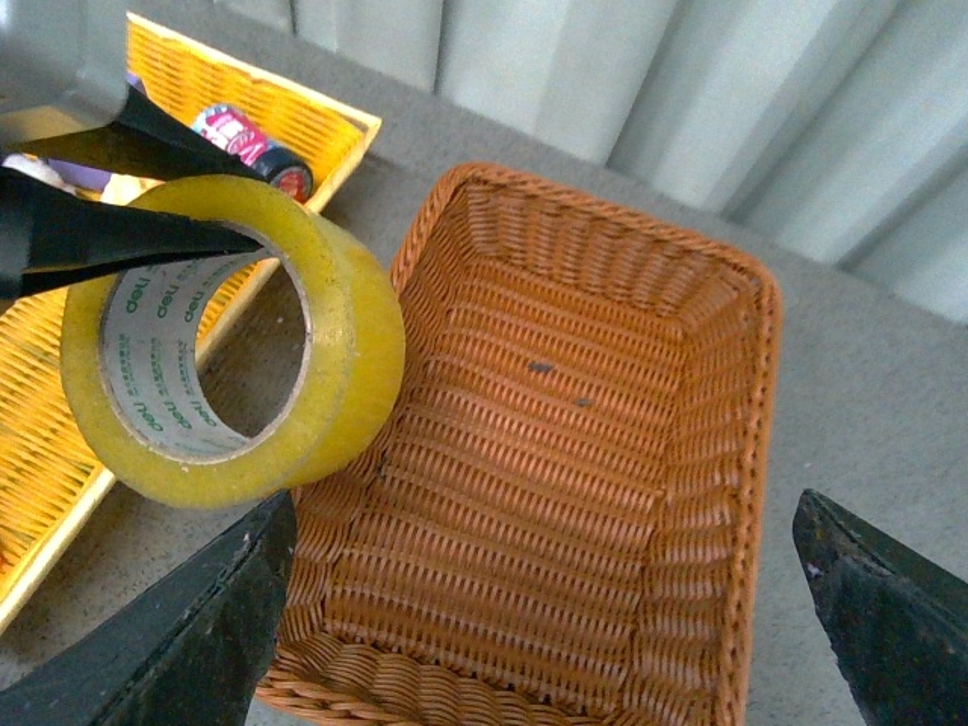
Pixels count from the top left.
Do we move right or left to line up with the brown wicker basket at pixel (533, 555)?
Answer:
right
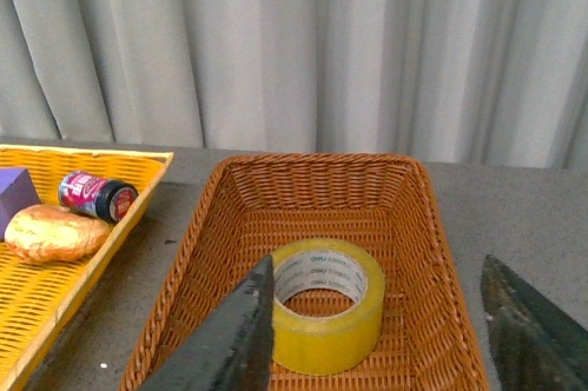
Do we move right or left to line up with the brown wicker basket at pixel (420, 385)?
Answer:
right
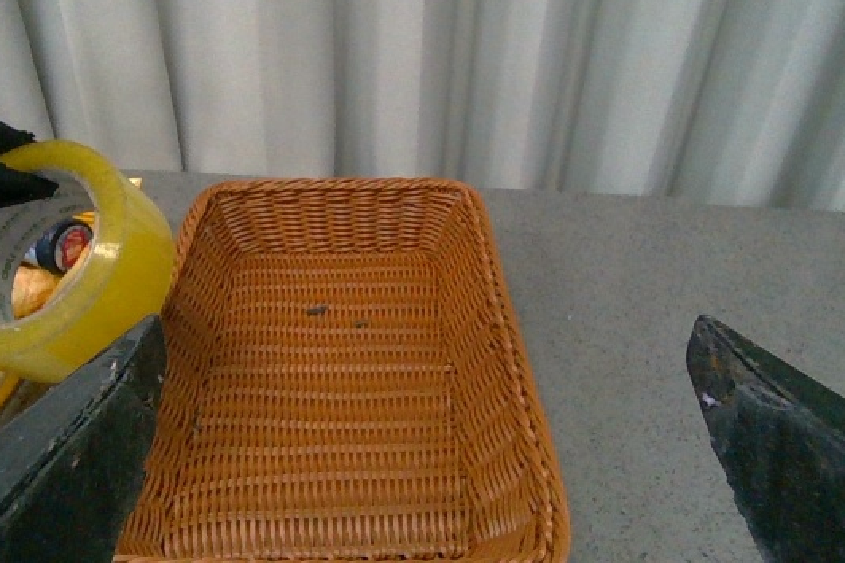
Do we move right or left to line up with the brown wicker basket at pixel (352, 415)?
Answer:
left
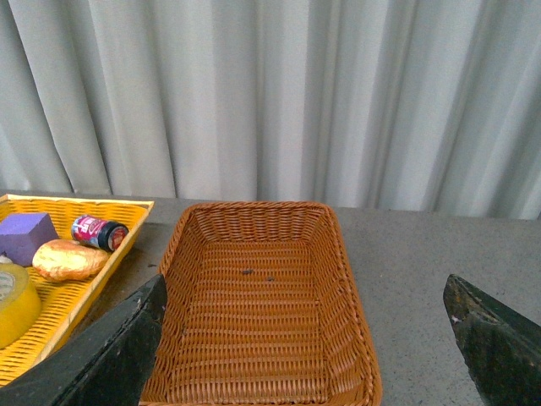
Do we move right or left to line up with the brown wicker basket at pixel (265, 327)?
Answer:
left
